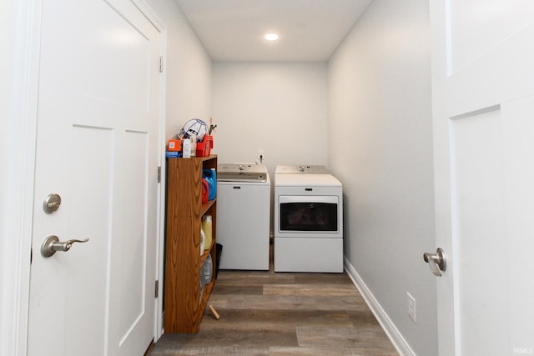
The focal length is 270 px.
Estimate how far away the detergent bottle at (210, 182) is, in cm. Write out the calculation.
Opposite edges: (209, 168), (211, 200)
Physical size ≈ 27.5 cm
Size in pixels = √((211 − 209)² + (200 − 168)²) = 32 px
Depth = focal length × physical size / size in pixels = 270 × 27.5 / 32 = 232.0 cm
